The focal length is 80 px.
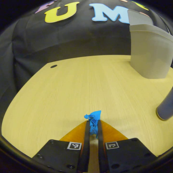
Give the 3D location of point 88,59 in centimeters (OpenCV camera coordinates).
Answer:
(1.5, -23.9, 56.5)

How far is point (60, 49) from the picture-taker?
588mm

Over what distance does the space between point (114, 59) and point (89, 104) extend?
450 mm

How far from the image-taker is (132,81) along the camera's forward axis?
0.911 feet

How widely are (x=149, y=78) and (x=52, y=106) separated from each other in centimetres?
42.9

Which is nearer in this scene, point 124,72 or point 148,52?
point 148,52

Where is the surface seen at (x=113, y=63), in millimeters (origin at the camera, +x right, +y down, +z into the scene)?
(170, -169, 450)

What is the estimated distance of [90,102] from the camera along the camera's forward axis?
223 mm

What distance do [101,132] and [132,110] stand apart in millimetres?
137

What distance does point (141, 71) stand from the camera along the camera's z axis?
30.8 centimetres

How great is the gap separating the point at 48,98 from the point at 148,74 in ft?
1.45

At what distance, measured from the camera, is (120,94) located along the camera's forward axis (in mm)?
228

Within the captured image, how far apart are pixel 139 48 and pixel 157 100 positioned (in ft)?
0.90

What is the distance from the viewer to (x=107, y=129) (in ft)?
0.29

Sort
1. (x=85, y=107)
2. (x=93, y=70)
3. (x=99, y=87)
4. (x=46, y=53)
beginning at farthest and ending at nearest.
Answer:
1. (x=46, y=53)
2. (x=93, y=70)
3. (x=99, y=87)
4. (x=85, y=107)

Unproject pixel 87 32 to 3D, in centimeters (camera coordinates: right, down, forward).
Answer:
(-0.5, -50.2, 48.2)

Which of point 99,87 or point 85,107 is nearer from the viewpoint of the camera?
point 85,107

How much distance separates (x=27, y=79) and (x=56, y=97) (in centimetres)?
84.9

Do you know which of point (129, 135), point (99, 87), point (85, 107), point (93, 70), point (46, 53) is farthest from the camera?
point (46, 53)

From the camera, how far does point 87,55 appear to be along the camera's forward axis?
642 mm

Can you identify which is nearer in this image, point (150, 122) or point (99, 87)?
point (150, 122)

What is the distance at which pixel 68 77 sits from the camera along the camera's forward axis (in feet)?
1.20

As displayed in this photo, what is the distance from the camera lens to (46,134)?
5.67 inches
